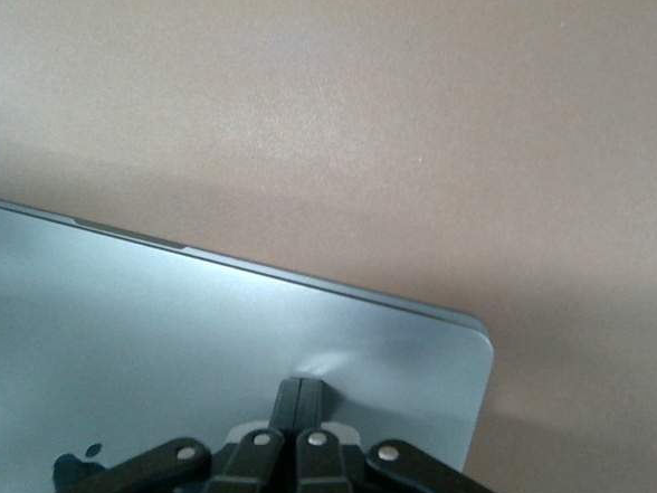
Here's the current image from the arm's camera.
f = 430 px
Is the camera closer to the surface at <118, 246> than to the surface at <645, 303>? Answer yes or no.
no

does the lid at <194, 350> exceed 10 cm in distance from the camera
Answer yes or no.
yes

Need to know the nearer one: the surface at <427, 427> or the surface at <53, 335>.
surface at <427, 427>

